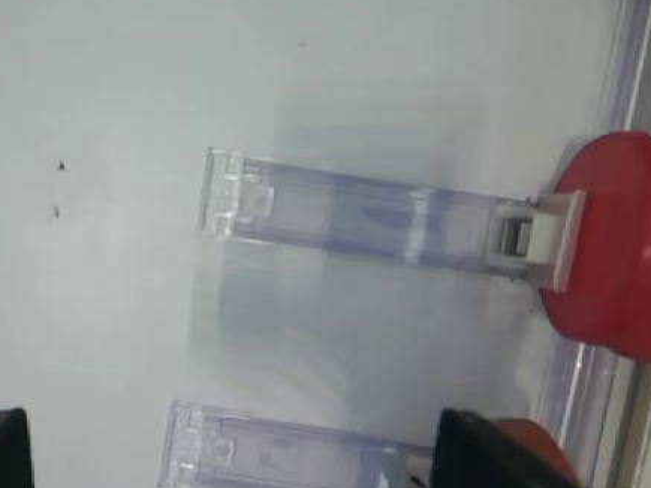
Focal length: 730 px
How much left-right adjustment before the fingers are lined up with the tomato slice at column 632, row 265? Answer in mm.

Roughly 135 mm right for the tomato slice at column 632, row 265.

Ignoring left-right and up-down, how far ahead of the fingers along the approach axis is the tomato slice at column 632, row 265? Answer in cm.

12.6 cm forward.

